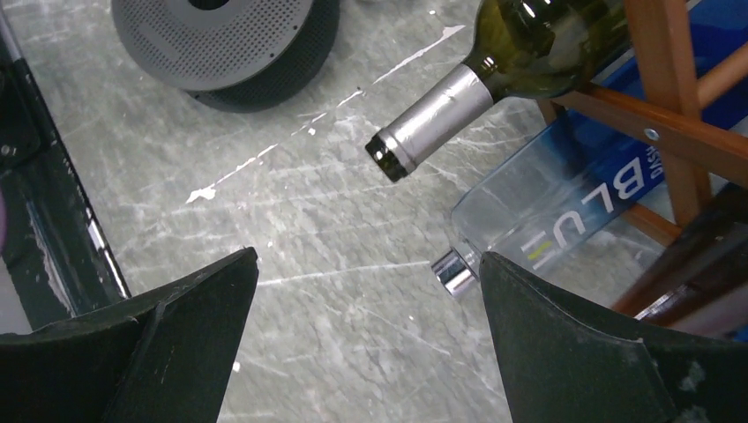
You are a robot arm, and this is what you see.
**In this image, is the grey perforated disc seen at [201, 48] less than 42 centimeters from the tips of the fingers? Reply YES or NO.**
YES

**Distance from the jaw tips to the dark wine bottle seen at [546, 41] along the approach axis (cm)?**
9.8 centimeters from the fingertips.

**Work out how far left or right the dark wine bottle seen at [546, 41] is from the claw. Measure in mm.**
Probably 85 millimeters to the right.

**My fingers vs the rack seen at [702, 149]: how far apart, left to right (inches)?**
5.7 inches to the right, roughly.

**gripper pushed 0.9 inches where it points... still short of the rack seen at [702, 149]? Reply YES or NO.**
YES

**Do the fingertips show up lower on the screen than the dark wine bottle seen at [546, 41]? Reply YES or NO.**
YES.

